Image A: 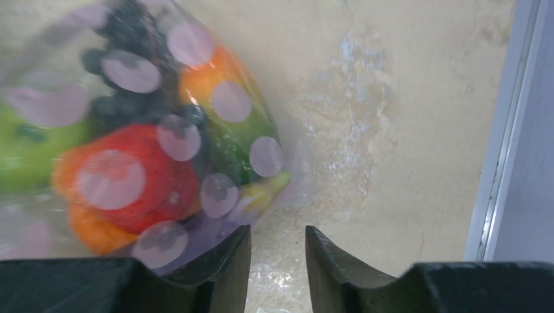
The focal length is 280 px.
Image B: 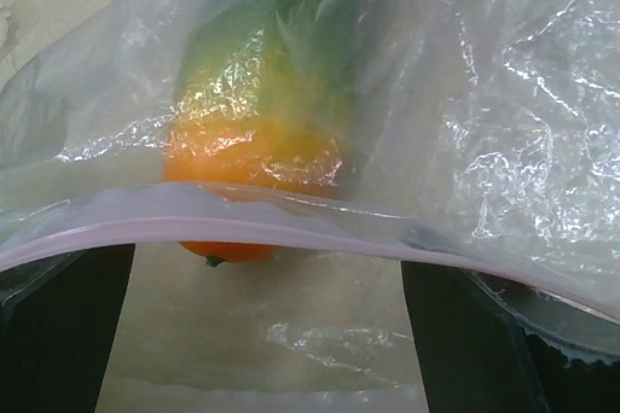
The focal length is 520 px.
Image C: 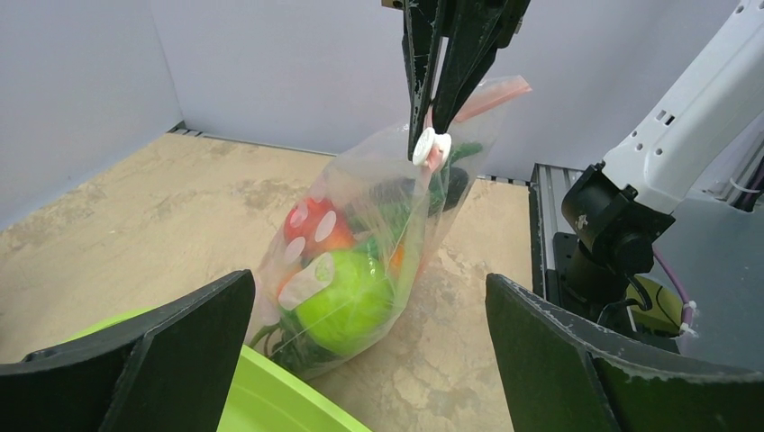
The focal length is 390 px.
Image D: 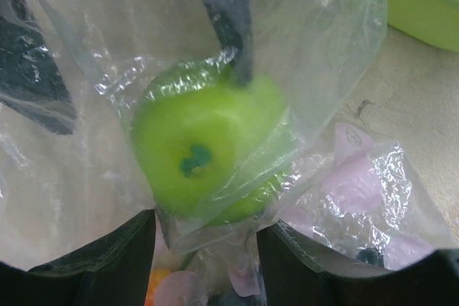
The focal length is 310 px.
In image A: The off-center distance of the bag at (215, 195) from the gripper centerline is 3.9 cm left.
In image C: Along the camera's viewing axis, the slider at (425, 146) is 15.2 cm out.
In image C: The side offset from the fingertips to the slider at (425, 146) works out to 2.2 cm right.
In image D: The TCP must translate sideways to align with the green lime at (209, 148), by 0.2 cm right.
